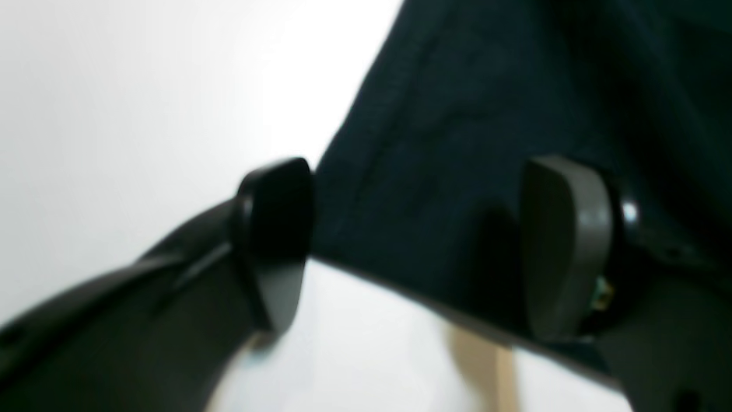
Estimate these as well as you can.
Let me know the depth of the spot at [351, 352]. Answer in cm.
Maybe 12 centimeters.
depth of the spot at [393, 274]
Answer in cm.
Roughly 12 centimeters from the viewpoint.
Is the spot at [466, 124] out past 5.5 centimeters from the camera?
yes
